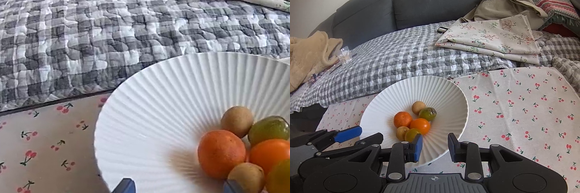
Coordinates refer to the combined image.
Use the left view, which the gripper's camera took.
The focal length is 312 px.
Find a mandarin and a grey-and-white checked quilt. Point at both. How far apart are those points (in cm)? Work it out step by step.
Mandarin: pixel (222, 154), depth ≈ 21.9 cm
Grey-and-white checked quilt: pixel (57, 33), depth ≈ 33.1 cm
Offset in the image plane ≈ 21.0 cm
Depth offset = 33.1 - 21.9 = 11.2 cm
Distance = sqrt(offset in the image plane^2 + depth offset^2) = sqrt(21.0^2 + 11.2^2) = 23.8 cm
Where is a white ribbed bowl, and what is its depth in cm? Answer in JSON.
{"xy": [167, 99], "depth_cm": 27.5}
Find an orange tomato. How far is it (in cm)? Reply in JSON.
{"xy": [274, 154], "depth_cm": 21.8}
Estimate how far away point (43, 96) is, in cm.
31.0
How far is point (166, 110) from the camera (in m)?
0.269
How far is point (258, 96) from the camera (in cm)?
28.8
